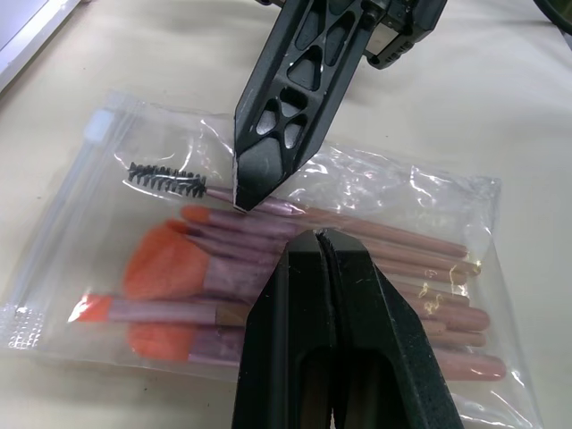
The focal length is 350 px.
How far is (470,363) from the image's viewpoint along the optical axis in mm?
104

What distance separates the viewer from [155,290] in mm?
96

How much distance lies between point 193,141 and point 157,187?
0.02 m

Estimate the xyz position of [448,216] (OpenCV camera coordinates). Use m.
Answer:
(0.062, 0.002, 0.132)

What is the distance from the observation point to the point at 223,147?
0.13 meters

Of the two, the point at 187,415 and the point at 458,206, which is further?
the point at 458,206

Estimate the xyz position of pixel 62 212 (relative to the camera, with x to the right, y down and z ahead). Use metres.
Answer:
(-0.073, 0.000, 0.112)

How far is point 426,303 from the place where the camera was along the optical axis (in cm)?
11.4

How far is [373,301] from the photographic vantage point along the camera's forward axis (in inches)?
2.55

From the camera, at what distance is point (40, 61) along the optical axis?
0.16 m

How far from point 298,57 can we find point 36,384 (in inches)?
4.64

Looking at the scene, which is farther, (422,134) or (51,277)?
(422,134)

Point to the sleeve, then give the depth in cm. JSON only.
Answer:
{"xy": [160, 268], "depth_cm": 9.9}

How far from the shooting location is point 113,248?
0.10 metres

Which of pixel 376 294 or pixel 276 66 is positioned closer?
pixel 376 294

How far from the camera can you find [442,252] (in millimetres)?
123

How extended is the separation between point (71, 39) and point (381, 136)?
16.3 centimetres

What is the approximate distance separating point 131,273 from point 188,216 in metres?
0.02
